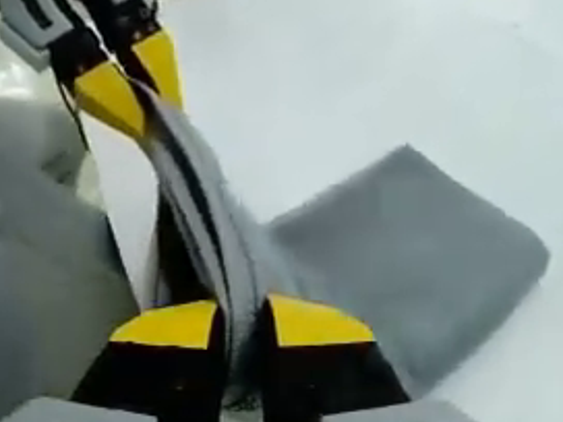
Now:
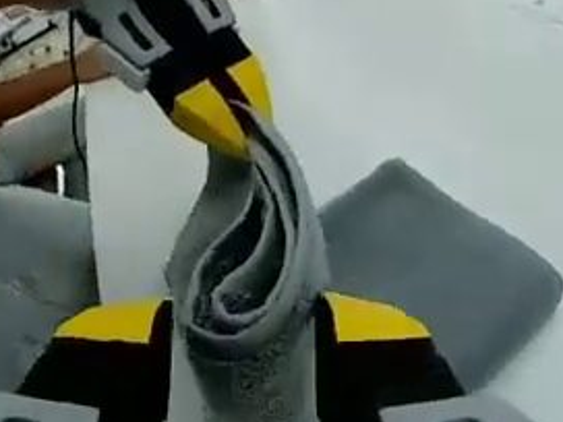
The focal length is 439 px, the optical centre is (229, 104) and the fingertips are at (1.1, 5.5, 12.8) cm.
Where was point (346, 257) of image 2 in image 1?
[360, 231]
